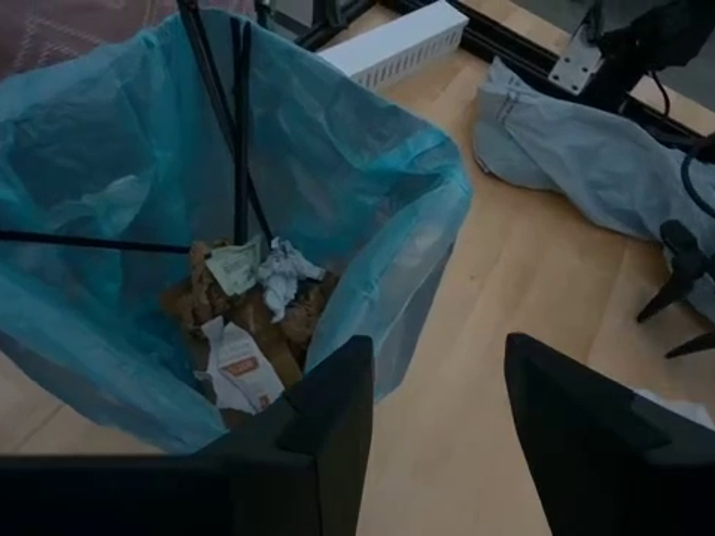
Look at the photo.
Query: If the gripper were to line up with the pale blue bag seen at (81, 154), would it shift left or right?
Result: Left
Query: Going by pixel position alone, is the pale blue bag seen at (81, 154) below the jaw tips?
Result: No
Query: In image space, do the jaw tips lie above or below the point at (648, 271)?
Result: Below
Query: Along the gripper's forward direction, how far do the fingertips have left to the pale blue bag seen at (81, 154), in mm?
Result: ~152 millimetres
